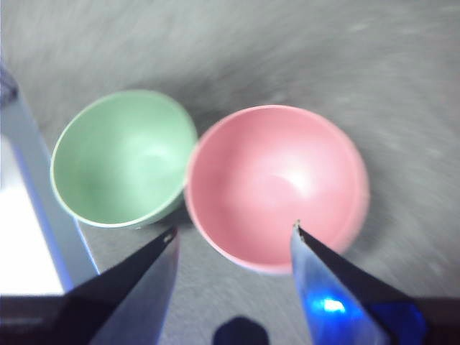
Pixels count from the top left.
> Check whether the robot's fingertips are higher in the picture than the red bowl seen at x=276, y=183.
No.
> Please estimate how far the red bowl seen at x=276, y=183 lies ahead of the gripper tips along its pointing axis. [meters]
Close to 0.203 m.
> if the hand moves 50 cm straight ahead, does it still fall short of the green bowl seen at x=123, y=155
no
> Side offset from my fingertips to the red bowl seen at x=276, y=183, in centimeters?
Should be 4.4 cm to the right.
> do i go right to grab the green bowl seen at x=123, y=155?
no
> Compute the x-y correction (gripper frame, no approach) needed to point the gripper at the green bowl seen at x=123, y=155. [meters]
It's 0.135 m to the left and 0.052 m down in the gripper's frame.
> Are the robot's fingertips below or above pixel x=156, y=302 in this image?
In the image, the robot's fingertips are above pixel x=156, y=302.
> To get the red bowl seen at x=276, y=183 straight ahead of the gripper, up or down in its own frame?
In gripper coordinates, the vertical direction toward the red bowl seen at x=276, y=183 is down.
